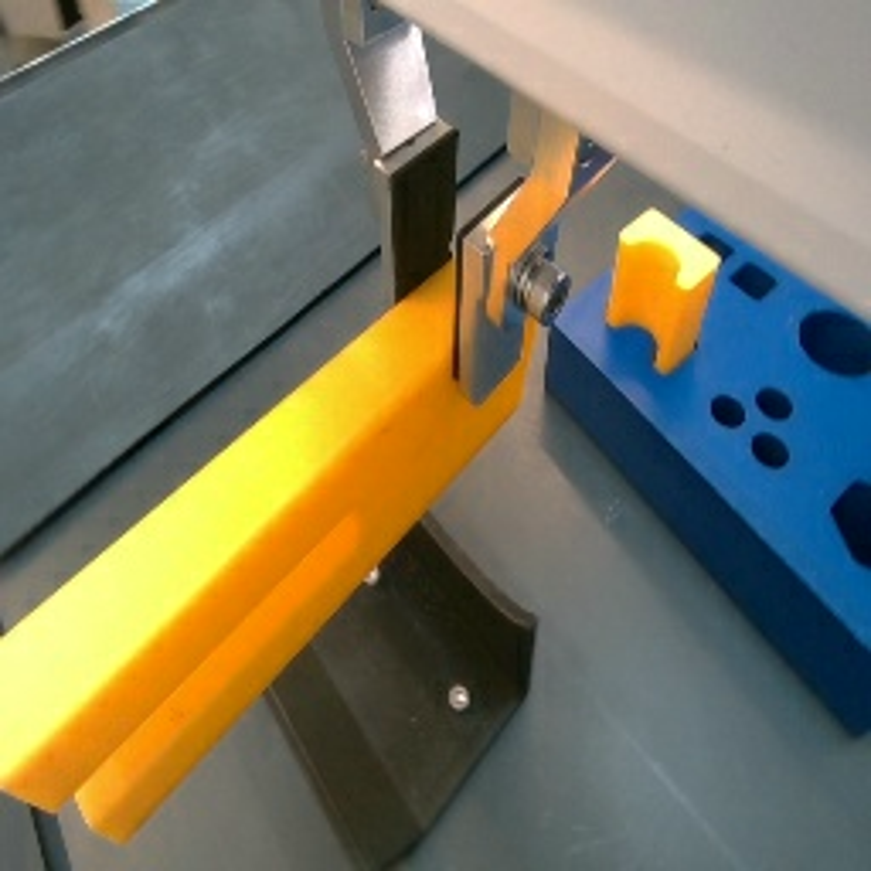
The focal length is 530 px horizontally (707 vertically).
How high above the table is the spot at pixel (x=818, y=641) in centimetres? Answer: roughly 2.9 cm
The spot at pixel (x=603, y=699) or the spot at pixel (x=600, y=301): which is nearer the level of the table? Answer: the spot at pixel (x=603, y=699)
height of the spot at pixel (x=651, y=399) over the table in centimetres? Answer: roughly 5.0 cm
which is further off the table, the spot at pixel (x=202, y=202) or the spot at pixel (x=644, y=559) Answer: the spot at pixel (x=202, y=202)
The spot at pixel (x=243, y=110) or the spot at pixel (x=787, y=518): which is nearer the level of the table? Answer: the spot at pixel (x=787, y=518)
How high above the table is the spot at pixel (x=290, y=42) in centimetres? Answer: roughly 10.7 cm
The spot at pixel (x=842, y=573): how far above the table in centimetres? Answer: roughly 5.0 cm
